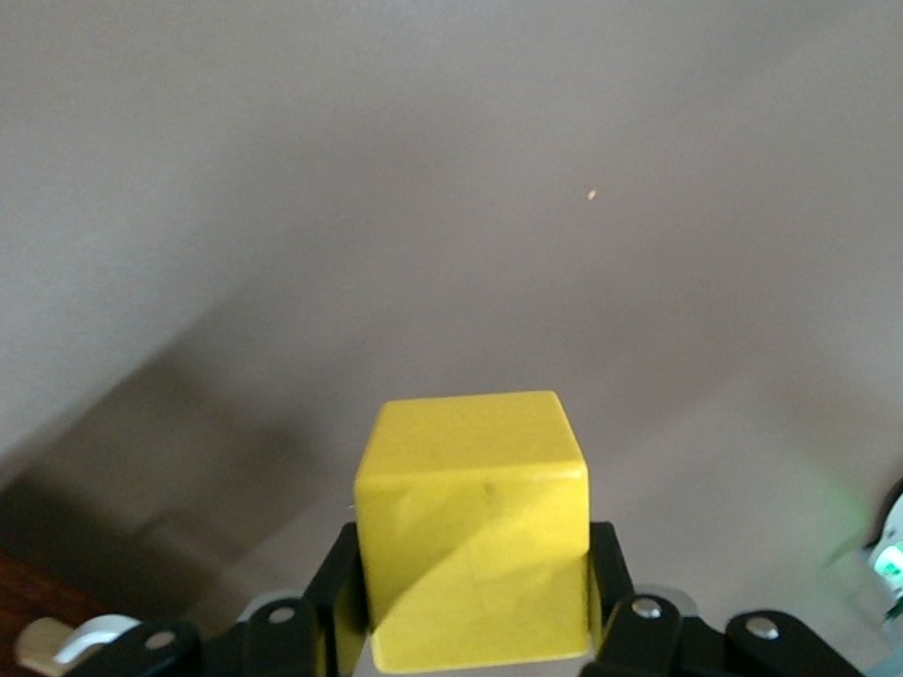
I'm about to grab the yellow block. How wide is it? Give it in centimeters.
About 4.8cm.
